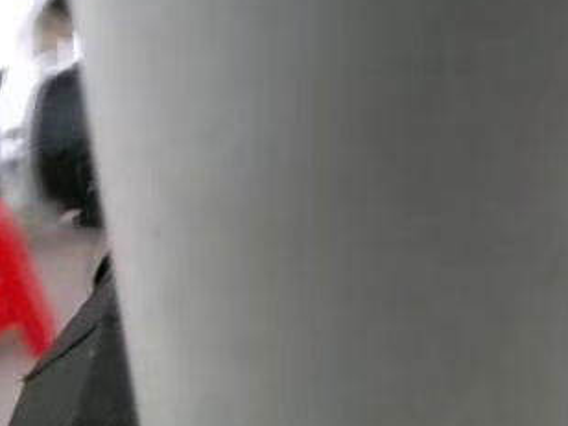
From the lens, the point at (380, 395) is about 6 cm away.
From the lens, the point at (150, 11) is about 5 cm away.
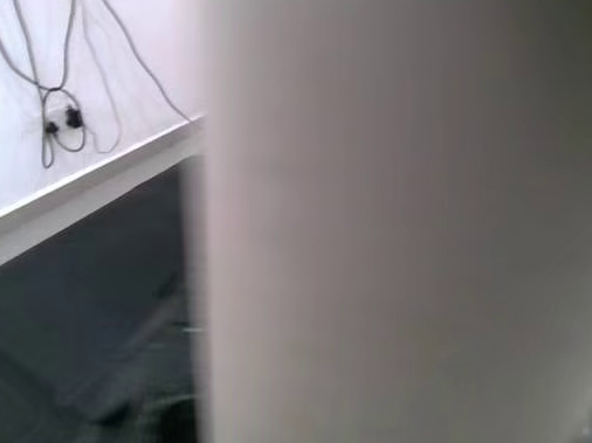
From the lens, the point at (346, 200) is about 4 cm away.
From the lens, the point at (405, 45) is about 3 cm away.
